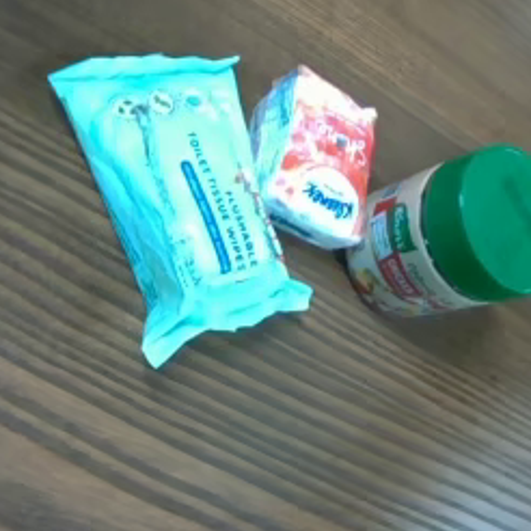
estimated width of the packet seen at x=309, y=124 (centimetres): 5
depth reading for the green-lidded jar seen at x=463, y=244 (centimetres): 28
